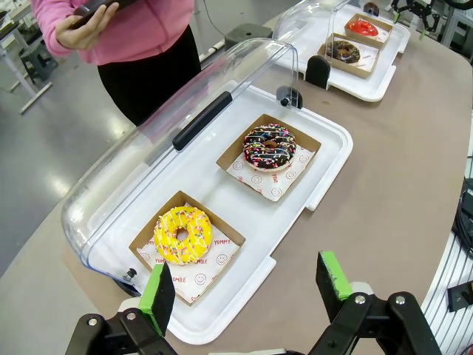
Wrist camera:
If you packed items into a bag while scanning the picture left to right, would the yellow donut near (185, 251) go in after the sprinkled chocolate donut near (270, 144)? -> no
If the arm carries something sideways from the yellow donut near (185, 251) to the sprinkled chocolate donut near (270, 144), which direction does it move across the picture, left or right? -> right
